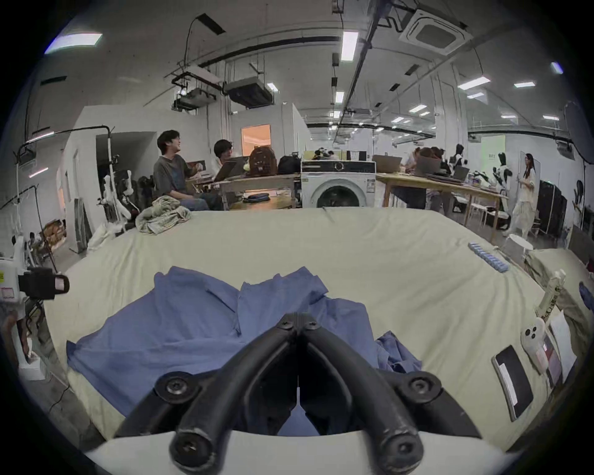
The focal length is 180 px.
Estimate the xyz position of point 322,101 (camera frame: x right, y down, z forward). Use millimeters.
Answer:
(1141, -5974, 6171)

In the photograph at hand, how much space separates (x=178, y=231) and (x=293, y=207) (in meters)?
1.113

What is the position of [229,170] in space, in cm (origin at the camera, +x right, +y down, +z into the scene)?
(-66.9, -66.6, 157.5)

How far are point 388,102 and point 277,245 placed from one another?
30.108 ft

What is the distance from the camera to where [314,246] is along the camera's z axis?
1.762 ft

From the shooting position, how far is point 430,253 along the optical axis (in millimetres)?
442

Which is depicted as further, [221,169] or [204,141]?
[204,141]

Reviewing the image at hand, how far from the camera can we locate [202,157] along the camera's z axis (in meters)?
5.056

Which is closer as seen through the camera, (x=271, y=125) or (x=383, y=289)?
(x=383, y=289)

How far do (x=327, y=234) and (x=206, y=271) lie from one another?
408 mm

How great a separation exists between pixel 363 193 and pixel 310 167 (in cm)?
46.0

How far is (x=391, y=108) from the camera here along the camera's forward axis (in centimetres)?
590.0

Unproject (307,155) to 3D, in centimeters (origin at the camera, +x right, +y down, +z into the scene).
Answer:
(40.3, -326.2, 645.7)

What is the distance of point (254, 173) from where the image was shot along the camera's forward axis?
1.391m

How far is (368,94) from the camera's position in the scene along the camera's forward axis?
5.690 meters

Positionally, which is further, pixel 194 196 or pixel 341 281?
pixel 194 196

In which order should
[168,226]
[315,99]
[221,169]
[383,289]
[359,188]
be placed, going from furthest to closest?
[315,99] > [221,169] > [359,188] > [168,226] > [383,289]

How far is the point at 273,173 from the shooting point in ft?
4.640

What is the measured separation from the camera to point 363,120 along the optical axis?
6.546 metres

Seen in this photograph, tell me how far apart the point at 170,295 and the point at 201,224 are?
58.7cm

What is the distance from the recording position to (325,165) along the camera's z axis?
4.105 feet

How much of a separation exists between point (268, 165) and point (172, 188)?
3.201ft

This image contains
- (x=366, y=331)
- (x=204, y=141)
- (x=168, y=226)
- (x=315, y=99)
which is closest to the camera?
(x=366, y=331)
